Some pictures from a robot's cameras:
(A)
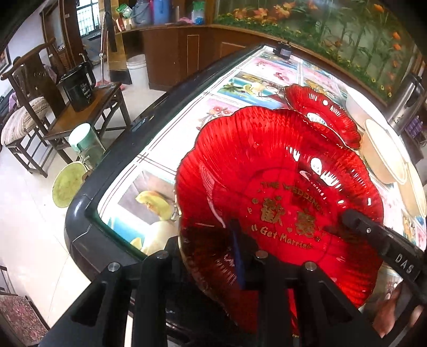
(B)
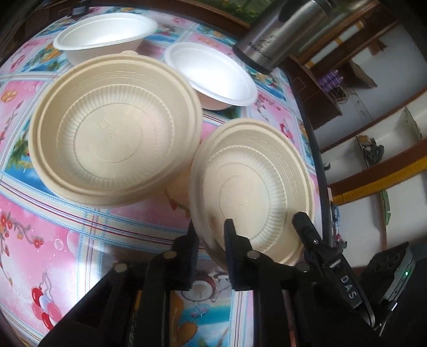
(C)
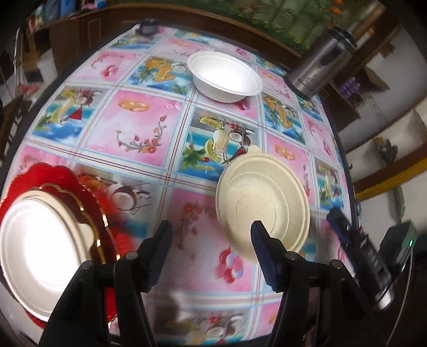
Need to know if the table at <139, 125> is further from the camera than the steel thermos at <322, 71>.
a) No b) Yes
a
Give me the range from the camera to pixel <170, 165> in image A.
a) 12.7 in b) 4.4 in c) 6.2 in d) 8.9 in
c
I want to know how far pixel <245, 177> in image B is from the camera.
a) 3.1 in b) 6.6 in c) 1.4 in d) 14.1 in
b
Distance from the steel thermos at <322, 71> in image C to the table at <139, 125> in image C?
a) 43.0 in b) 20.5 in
b
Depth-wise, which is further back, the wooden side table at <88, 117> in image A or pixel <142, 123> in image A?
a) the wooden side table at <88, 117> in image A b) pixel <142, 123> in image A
a
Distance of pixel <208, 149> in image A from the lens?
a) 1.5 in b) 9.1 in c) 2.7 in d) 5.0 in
d
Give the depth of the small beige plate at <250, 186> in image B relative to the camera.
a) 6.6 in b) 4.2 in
a
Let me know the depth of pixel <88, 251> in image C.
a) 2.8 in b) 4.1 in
b
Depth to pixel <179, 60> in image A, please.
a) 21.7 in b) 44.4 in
b
